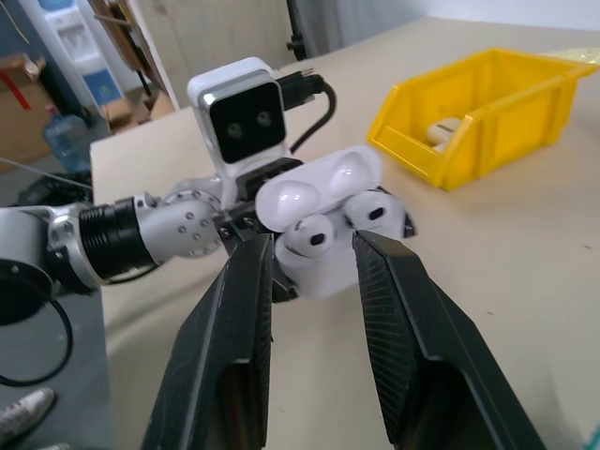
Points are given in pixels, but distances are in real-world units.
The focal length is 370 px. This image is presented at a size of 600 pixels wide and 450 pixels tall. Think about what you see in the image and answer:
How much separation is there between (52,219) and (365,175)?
0.228 meters

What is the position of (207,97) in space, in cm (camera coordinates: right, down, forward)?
(-4.4, -6.4, 18.9)

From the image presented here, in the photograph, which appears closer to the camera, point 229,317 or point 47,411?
point 229,317

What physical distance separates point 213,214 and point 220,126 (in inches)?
3.48

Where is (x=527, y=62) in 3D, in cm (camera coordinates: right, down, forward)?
(25.7, -17.6, 40.4)

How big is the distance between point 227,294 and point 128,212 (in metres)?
0.224

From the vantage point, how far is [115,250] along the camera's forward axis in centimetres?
26.0

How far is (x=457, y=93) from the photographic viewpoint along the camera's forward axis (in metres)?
0.435

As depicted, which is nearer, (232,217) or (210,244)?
(232,217)

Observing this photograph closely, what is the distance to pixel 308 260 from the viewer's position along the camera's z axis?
0.155m

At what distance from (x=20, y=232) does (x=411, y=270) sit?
0.270m

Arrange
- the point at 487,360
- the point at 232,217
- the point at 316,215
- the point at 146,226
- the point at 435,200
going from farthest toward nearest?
the point at 435,200
the point at 146,226
the point at 232,217
the point at 316,215
the point at 487,360

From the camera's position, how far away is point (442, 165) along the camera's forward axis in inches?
13.22

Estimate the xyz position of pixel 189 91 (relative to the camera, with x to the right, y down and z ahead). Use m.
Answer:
(-0.057, -0.071, 0.201)

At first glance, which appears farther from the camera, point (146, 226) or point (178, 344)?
point (146, 226)

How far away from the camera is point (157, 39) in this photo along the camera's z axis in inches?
44.28

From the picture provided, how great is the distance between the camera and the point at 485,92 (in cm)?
44.9

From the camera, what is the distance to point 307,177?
5.88 inches

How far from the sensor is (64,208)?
0.264 meters

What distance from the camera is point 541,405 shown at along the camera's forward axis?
0.194 m

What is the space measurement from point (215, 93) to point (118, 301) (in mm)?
233

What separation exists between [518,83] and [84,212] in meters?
0.458

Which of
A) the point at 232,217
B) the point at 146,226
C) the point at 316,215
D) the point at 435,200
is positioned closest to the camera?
the point at 316,215
